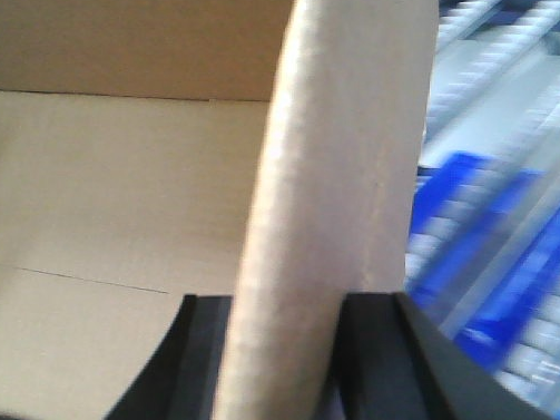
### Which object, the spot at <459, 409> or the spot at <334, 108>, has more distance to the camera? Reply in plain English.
Comparing the spot at <459, 409> with the spot at <334, 108>, the object at greater depth is the spot at <334, 108>.

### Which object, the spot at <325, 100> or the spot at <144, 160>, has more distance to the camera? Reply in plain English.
Comparing the spot at <325, 100> with the spot at <144, 160>, the object at greater depth is the spot at <144, 160>.

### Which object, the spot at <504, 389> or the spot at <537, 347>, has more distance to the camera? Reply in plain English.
Comparing the spot at <504, 389> with the spot at <537, 347>, the object at greater depth is the spot at <537, 347>.

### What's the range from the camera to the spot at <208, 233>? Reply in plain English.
In camera coordinates, the spot at <208, 233> has a depth of 34.6cm.

